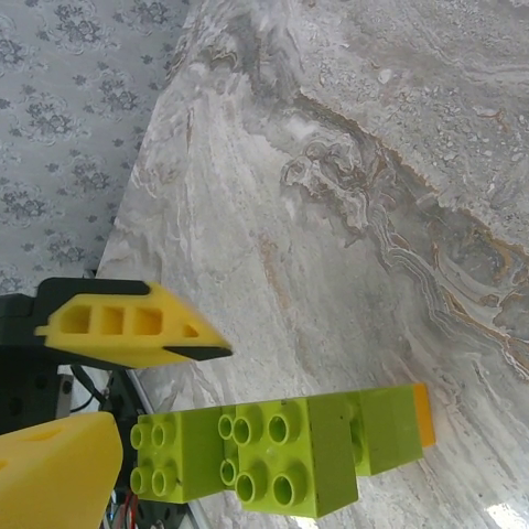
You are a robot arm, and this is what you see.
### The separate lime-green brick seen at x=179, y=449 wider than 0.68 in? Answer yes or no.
yes

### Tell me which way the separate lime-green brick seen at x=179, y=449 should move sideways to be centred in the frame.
right

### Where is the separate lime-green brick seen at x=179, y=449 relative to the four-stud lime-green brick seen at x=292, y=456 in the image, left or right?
left

